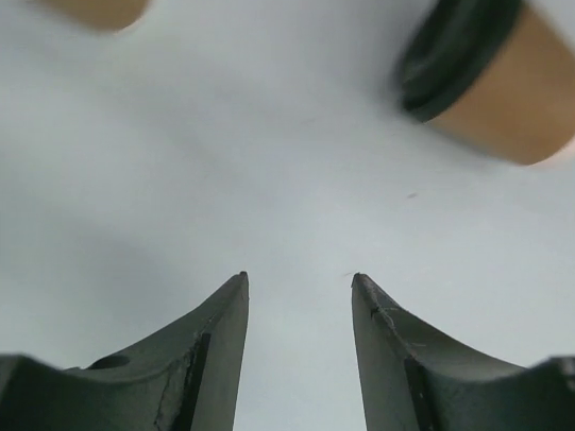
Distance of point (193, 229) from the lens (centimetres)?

Roughly 28.1 cm.

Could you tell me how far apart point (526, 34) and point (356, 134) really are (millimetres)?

Roughly 112 mm.

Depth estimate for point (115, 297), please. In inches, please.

Roughly 11.1 in.

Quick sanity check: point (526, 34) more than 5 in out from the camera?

Yes.

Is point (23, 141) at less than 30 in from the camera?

Yes.

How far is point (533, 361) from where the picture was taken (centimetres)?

Roughly 29.2 cm.

